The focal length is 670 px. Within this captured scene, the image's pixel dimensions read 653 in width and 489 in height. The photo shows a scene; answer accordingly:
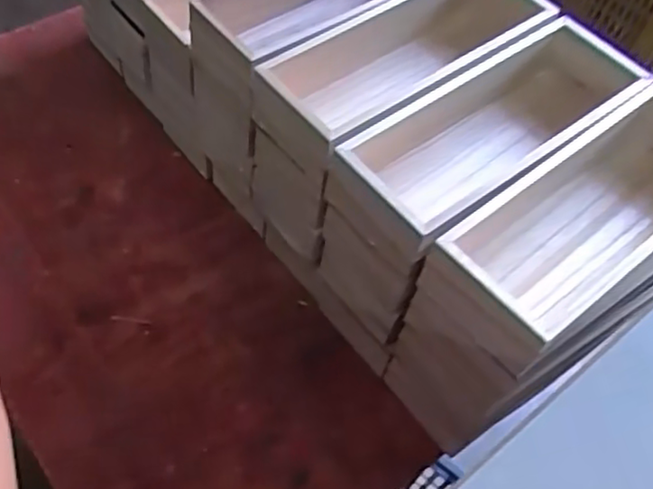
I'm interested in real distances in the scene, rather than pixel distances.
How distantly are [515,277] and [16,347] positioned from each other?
18.81 inches

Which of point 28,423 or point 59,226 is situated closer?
point 28,423

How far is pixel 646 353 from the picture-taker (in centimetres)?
44.7

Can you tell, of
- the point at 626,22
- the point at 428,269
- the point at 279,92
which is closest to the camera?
the point at 428,269

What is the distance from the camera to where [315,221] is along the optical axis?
619 millimetres

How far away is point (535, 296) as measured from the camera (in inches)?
21.06

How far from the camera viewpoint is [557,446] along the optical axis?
413 millimetres

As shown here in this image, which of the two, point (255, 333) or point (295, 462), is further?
point (255, 333)

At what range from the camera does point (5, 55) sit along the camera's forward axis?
938 mm

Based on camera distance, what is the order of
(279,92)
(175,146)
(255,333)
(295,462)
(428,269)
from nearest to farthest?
(428,269) < (279,92) < (295,462) < (255,333) < (175,146)

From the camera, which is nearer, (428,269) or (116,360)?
(428,269)

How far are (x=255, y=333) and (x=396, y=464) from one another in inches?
7.49

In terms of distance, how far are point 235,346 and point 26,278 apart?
240mm

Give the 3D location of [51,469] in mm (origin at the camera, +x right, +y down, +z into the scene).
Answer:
(-256, 210, 595)

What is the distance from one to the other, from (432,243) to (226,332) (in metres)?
0.286

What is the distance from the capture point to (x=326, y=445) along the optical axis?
0.638m

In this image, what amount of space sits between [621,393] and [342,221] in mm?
249

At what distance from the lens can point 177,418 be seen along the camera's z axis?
0.639 m

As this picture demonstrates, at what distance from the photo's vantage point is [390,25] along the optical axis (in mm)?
647

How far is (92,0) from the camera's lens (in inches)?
31.52

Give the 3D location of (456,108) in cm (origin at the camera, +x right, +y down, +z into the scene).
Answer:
(11.4, -12.0, 61.2)

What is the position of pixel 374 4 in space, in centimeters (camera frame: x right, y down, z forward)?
(4.3, -22.0, 63.1)

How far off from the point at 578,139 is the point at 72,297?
507 mm
